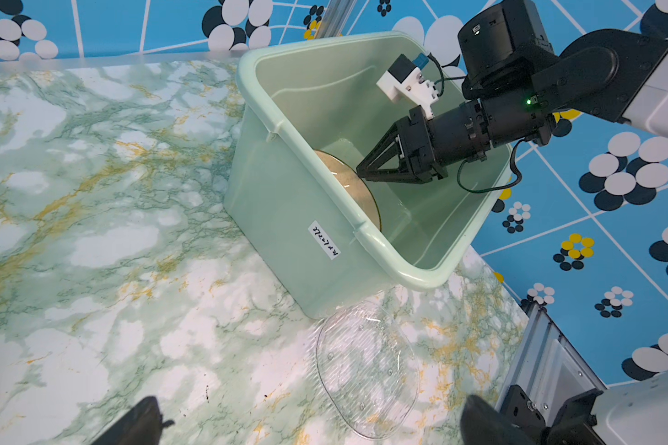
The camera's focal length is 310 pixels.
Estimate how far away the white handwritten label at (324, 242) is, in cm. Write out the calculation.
True size: about 3.8 cm
Opposite edges: (311, 224), (336, 257)
Size in pixels = sqrt((336 - 311)^2 + (257 - 224)^2) = 41 px
Depth = focal length * true size / size in pixels = 310 * 3.8 / 41 = 28.7 cm
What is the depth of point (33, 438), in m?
0.242
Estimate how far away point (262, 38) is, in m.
0.633
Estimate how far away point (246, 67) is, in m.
0.260
